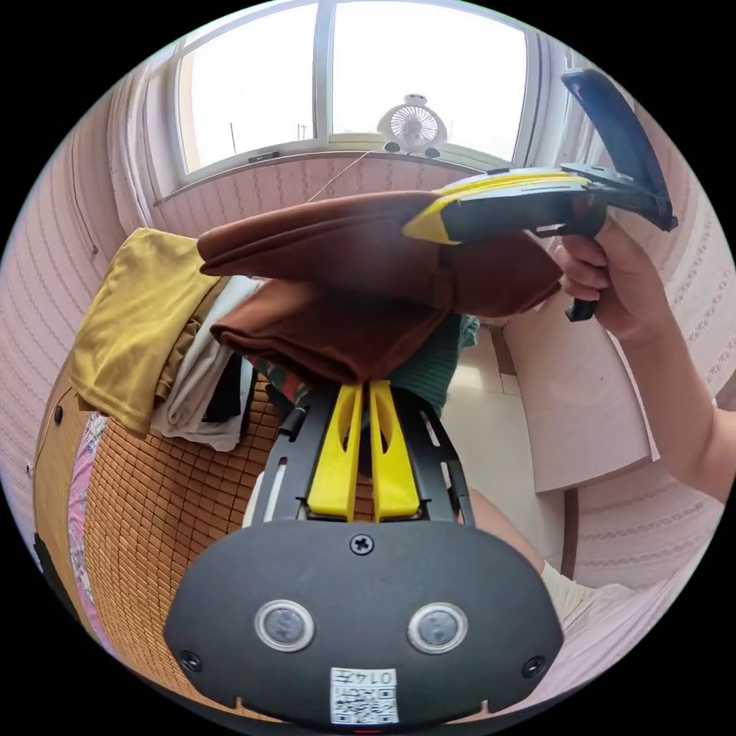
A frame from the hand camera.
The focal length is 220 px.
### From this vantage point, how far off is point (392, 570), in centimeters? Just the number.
4.0

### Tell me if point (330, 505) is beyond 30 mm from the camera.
yes

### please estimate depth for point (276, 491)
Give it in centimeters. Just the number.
6.2

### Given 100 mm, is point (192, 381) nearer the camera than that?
no

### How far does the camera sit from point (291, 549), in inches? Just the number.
1.7

